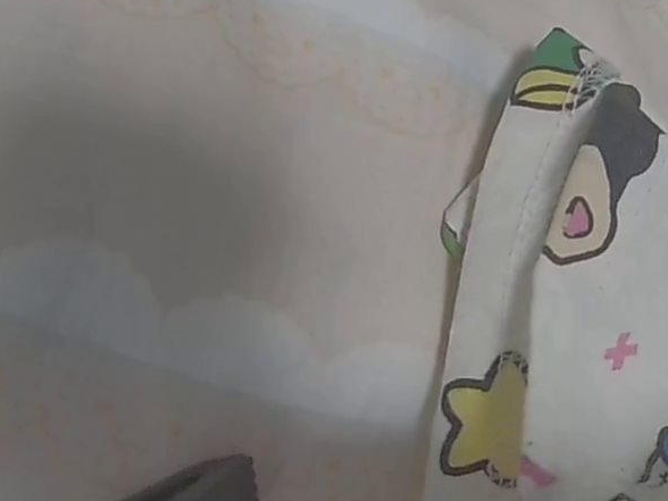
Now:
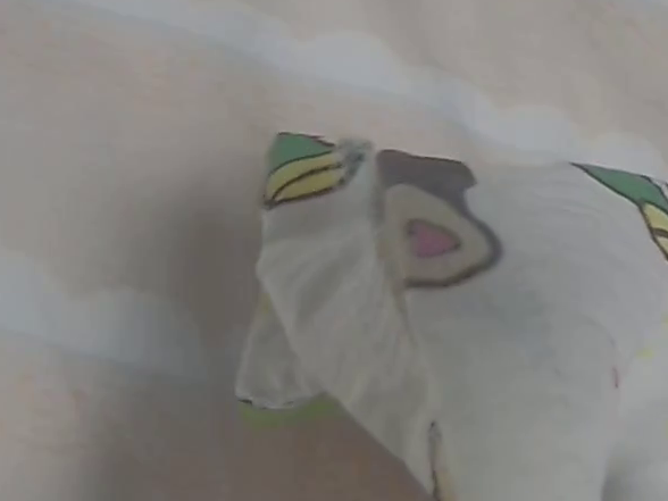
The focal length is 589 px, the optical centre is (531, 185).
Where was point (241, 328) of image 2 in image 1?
[212, 300]
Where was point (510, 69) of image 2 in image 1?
[535, 35]
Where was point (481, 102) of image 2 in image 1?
[503, 66]
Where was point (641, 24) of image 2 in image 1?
[664, 10]
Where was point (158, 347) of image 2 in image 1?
[107, 315]
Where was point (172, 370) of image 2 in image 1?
[122, 347]
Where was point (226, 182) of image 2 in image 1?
[208, 119]
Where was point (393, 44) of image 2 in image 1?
out of view
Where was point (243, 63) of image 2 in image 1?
out of view
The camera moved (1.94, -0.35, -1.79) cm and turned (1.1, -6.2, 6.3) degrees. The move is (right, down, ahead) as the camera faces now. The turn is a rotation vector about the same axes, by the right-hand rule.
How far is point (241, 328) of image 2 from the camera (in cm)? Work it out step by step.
In image 1: (212, 300)
Lens distortion: too large to triangulate
Depth ≈ 11.3 cm
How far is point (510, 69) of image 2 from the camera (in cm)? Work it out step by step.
In image 1: (535, 35)
Lens distortion: small
With the camera's turn undone = (535, 35) rotated by (-1.1, 6.2, -6.3) degrees = (583, 43)
Shift in x = 583 - 510 = 73 px
Pixels from centre = 583 - 531 = 52 px
Depth = (focal length × move right - pixels from centre × move ahead) / shift = (589 × 1.94 - 52 × (-1.79)) / 73 = (1142.66 - (-93.08)) / 73 = 1235.74 / 73 = 16.9 cm
